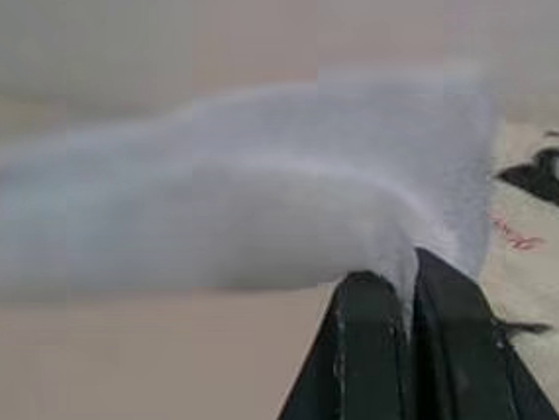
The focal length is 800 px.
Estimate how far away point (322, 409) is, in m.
0.077
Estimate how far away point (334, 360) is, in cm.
8.2
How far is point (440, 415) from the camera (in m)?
0.075
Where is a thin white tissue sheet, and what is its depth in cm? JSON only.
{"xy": [285, 187], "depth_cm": 12.6}
